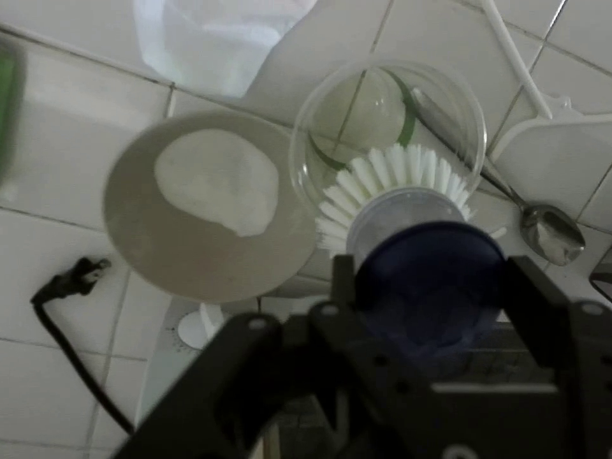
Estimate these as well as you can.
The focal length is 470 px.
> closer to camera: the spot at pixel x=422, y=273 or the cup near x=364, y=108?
the spot at pixel x=422, y=273
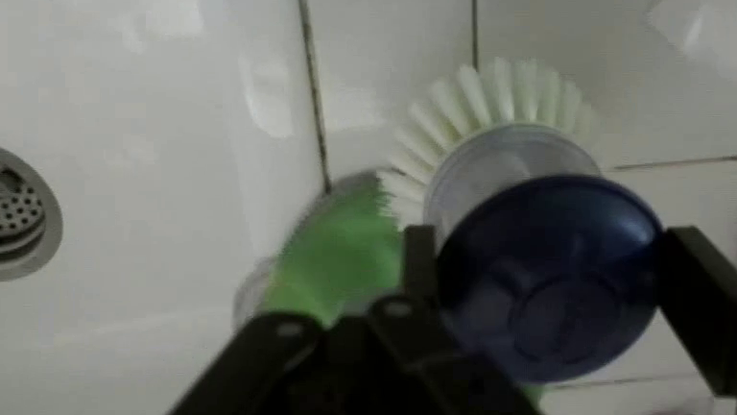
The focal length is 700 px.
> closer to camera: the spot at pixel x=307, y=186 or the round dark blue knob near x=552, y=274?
the round dark blue knob near x=552, y=274
